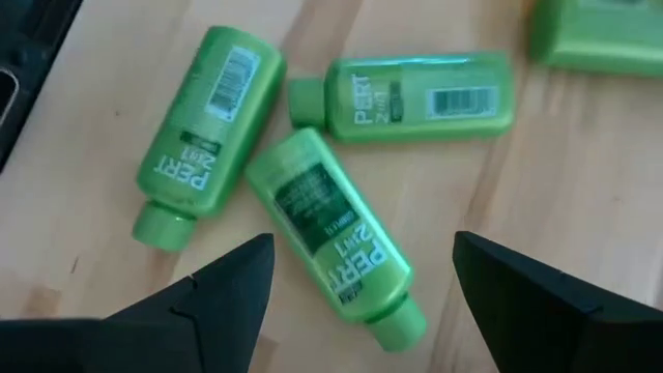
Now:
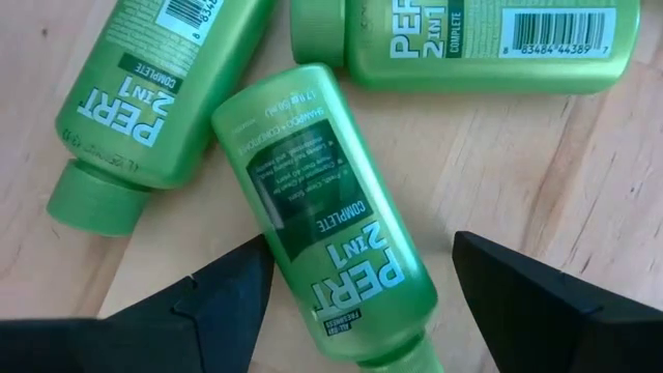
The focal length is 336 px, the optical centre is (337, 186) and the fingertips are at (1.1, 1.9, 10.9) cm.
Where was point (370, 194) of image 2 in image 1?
[356, 207]
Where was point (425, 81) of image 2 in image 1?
[380, 136]
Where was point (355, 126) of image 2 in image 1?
[340, 165]
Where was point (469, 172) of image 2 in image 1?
[420, 190]
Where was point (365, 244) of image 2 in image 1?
[357, 239]
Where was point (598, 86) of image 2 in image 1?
[495, 132]
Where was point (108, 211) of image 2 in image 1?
[169, 234]
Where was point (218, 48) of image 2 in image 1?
[242, 123]
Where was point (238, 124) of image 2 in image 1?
[265, 172]
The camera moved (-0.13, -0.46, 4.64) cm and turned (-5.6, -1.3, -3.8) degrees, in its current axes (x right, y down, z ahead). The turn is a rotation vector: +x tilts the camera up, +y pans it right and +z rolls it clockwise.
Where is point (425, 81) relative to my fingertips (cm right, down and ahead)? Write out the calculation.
Match in image 1: (380, 136)
Lens distortion: small
Without the rotation = (380, 136) rotated by (5.6, 1.3, 3.8) degrees = (393, 105)
Parallax in x = 393 − 425 = -32 px
Pixels from centre = 393 − 337 = 56 px
Depth = (focal length × move right − pixels from centre × move ahead) ÷ parallax = (336 × (-0.13) − 56 × 4.64) ÷ (-32) = (-43.68 − 259.84) ÷ (-32) = -303.52 ÷ (-32) = 9.5 cm
Right of the camera = (x − centre x) × depth ÷ focal length = (425 − 337) × 9.5 ÷ 336 = 2.5 cm
Down from the camera = (y − centre y) × depth ÷ focal length = (81 − 186) × 9.5 ÷ 336 = -3.0 cm
From the fingertips = (right, down, depth) − fingertips = (2.5, -3.0, 9.5) − (1.1, 1.9, 10.9) = (1.4, -4.9, -1.4) cm
Between the fingers? no
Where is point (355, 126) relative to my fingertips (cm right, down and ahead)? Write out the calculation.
Match in image 1: (340, 165)
Lens distortion: small
Without the rotation = (340, 165) rotated by (5.6, 1.3, 3.8) degrees = (350, 132)
Parallax in y = 132 − 126 = 6 px, too small to triangulate
Estimated depth ≈ 9.4 cm
Right of the camera = (x − centre x) × depth ÷ focal length = (355 − 337) × 9.4 ÷ 336 = 0.5 cm
Down from the camera = (y − centre y) × depth ÷ focal length = (126 − 186) × 9.4 ÷ 336 = -1.7 cm
From the fingertips = (right, down, depth) − fingertips = (0.5, -1.7, 9.4) − (1.1, 1.9, 10.9) = (-0.6, -3.6, -1.5) cm
Between the fingers? no
